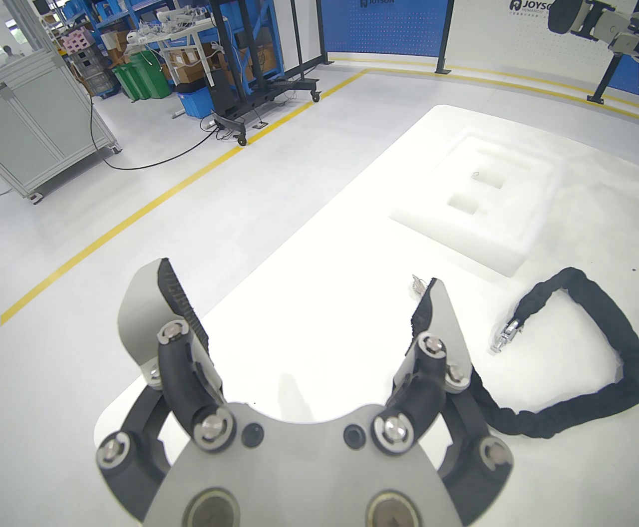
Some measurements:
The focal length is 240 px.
Q1. Now find how far the point at (527, 54) is from the point at (348, 298). [meters] Digits only.
A1. 3.3

Q2. Depth reading at the point at (527, 54) in meters? Digits only.
A2. 2.0

Q3. camera to the point at (126, 261) distance pls
[meters] Digits only.
A3. 1.3

Q4. How far off is the point at (312, 299) from whoever took this picture in meters? Digits only.
A4. 0.3

Q5. Can you see whether the point at (348, 298) or the point at (269, 162) is farther from the camera?
A5. point at (269, 162)

Q6. Tell me by how much the point at (147, 218) is farther from the camera than the point at (415, 250). [meters] Digits only.
A6. 1.2

